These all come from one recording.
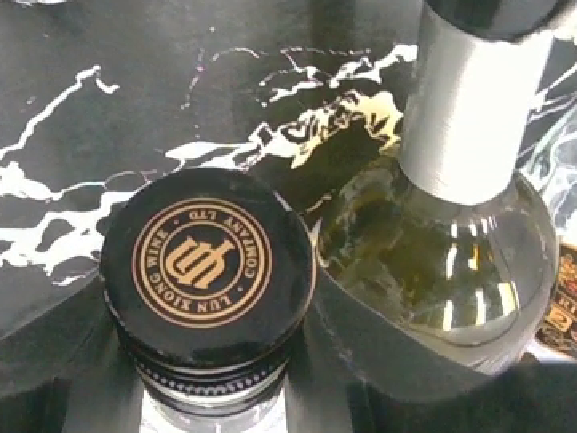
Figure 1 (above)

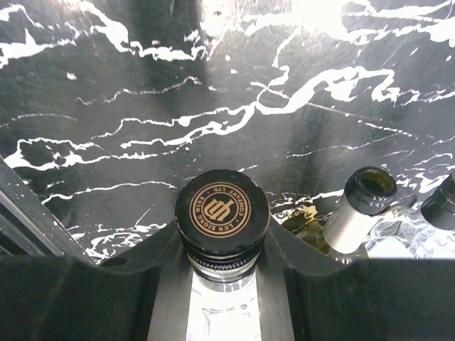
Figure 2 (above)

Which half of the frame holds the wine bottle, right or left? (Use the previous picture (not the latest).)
right
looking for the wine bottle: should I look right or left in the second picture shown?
right
